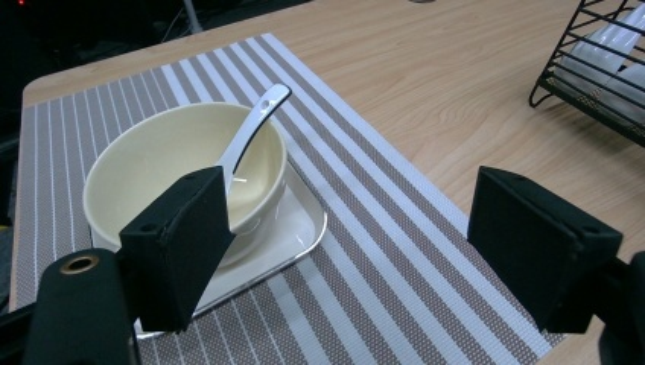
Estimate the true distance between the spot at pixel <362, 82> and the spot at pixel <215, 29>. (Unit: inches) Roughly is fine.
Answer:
10 in
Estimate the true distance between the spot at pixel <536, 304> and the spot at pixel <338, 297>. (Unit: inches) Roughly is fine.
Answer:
6 in
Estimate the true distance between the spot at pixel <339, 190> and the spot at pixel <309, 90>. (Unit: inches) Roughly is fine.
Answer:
6 in
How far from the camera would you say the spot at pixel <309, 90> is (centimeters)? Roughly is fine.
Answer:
36 cm
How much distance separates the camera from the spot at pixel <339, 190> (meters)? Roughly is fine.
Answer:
0.27 m
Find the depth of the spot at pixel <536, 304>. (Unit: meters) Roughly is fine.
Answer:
0.08 m
